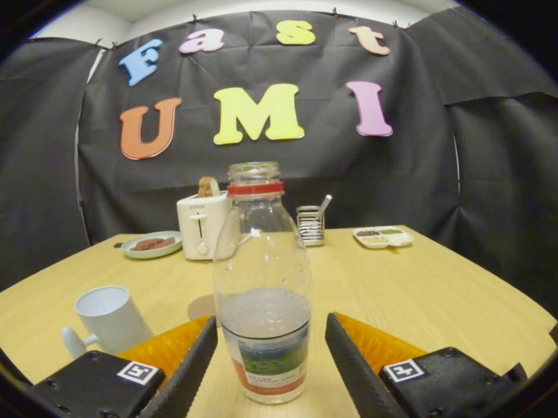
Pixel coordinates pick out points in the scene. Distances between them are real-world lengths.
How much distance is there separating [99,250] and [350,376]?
2.739 ft

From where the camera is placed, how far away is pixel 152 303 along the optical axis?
0.311 metres

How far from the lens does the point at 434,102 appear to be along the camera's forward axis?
754mm

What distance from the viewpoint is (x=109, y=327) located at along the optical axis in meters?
0.151

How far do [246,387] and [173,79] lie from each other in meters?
1.196

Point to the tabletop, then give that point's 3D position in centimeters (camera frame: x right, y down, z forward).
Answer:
(431, 296), at (25.2, 15.5, 28.7)

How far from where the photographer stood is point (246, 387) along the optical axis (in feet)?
0.425

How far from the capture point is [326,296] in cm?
33.7

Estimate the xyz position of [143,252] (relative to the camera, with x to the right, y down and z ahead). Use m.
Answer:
(-0.345, 0.122, 0.501)

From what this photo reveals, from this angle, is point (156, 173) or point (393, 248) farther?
point (156, 173)

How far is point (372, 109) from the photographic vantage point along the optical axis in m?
0.780

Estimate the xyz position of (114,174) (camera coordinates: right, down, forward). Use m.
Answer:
(-0.727, -0.196, 0.825)

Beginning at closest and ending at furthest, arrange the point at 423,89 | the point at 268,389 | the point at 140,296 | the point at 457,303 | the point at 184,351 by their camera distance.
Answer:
the point at 184,351 → the point at 268,389 → the point at 457,303 → the point at 140,296 → the point at 423,89

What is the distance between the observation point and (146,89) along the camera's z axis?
81.7 cm

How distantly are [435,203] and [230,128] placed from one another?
89.7 centimetres

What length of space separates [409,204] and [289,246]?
0.861 metres

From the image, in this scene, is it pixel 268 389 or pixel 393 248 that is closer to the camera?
pixel 268 389

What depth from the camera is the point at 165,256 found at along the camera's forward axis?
0.512 metres
